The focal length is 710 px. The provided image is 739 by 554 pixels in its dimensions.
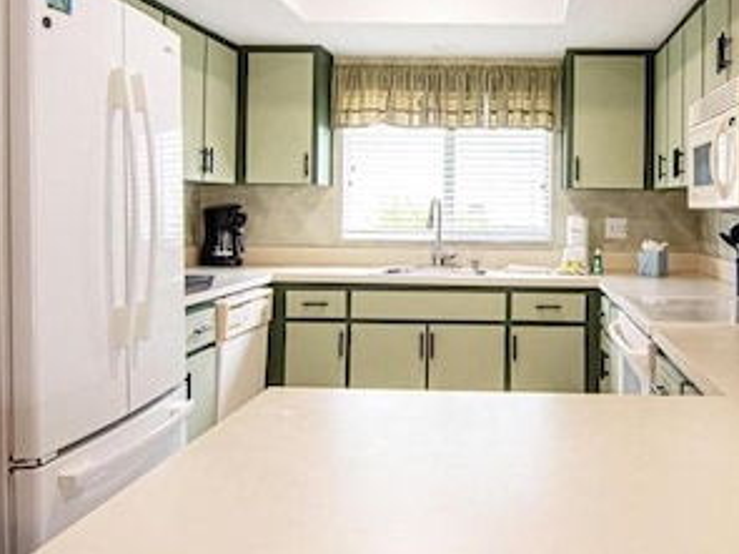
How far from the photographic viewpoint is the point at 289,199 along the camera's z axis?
4.36 meters

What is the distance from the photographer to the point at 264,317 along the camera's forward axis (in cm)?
372

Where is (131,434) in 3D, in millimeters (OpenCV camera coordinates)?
(-574, 382, 2011)

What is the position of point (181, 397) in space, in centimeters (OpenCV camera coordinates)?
(-53, 34, 230)

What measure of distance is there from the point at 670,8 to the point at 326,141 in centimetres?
206

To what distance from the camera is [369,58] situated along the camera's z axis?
13.5 ft

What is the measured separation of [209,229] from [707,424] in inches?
138

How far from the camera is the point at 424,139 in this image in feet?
13.8

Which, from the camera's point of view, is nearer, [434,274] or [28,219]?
[28,219]

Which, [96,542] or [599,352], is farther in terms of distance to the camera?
[599,352]

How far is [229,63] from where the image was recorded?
152 inches

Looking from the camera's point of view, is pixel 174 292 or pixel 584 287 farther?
pixel 584 287

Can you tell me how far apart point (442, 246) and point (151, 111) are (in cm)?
243

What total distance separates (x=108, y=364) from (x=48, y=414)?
0.70 feet

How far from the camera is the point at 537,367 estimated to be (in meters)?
3.52

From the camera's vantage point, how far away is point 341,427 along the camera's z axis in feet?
3.89

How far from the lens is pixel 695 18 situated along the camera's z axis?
2.70 metres

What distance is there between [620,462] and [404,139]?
3450 mm

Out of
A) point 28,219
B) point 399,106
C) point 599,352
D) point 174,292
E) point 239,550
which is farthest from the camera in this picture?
point 399,106

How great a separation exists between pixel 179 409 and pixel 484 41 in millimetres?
2365

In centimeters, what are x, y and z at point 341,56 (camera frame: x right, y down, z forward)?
(-15, -130, 413)

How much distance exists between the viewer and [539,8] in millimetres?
3194

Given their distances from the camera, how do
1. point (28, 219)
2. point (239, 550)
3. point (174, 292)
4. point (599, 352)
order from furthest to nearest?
point (599, 352) > point (174, 292) > point (28, 219) > point (239, 550)
